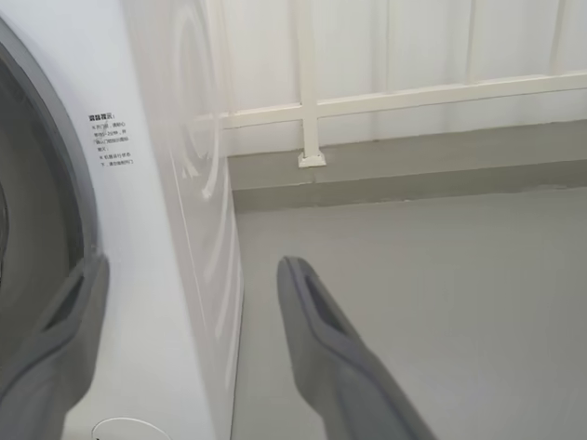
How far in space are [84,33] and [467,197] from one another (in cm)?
109.3

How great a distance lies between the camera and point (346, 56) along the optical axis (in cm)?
116.1

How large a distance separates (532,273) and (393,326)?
30.3 centimetres

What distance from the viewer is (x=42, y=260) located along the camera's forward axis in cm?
36.6

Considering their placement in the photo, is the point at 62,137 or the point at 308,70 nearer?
the point at 62,137

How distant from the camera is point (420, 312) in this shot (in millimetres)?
882

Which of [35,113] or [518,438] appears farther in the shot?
[518,438]

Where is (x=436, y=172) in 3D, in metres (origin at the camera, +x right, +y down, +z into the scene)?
(0.339, -0.118, 1.223)

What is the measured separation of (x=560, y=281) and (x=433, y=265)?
20.7cm

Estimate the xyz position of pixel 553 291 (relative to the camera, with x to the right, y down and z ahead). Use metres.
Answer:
(0.439, 0.123, 0.915)

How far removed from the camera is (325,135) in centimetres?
132.6

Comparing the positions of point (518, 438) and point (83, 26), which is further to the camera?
point (518, 438)

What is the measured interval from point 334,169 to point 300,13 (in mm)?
403

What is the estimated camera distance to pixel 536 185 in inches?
50.23

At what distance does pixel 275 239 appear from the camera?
111.1cm

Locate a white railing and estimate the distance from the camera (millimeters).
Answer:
[478,88], 1179 millimeters

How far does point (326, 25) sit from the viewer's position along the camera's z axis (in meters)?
1.119

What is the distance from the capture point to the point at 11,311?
0.393m
